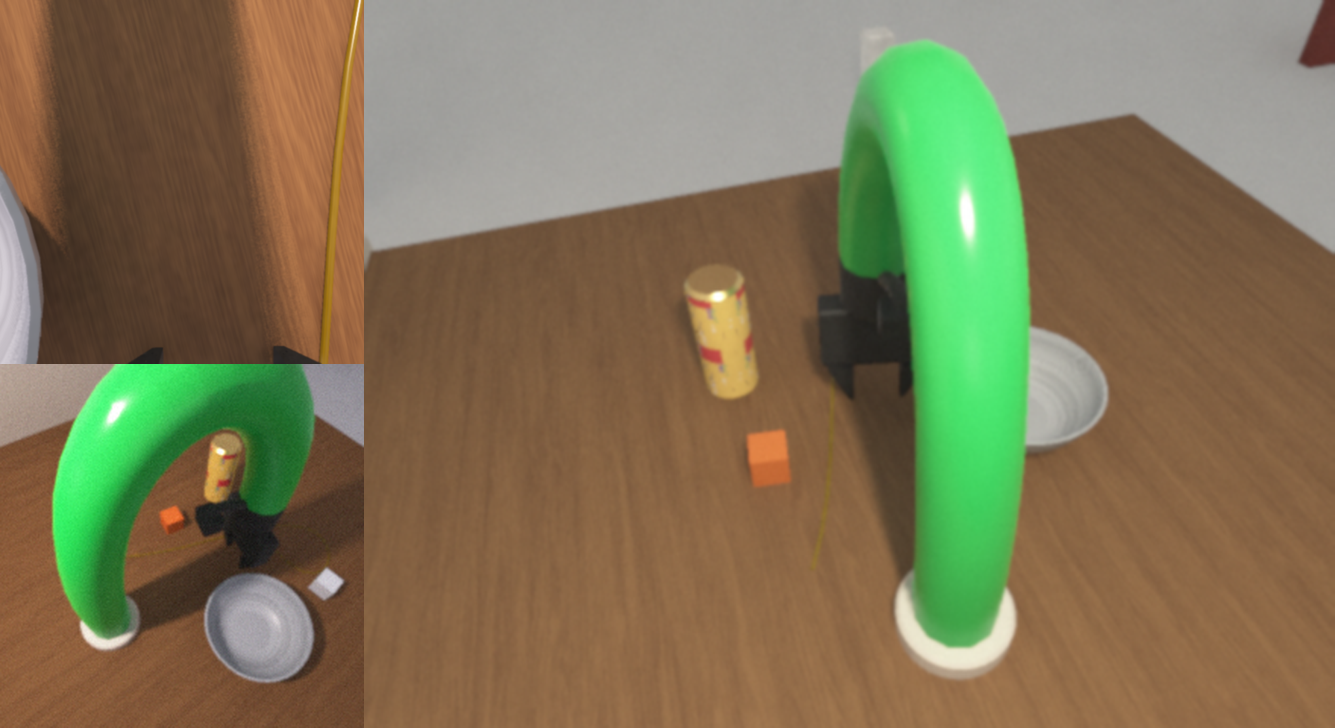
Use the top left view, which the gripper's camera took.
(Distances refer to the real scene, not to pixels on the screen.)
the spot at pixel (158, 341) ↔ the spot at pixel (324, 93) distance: 0.127m
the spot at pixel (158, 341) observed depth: 0.155m
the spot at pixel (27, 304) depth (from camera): 0.128m
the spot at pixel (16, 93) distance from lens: 0.155m
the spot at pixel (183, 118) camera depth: 0.153m
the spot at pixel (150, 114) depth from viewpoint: 0.154m
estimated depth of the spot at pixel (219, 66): 0.152m
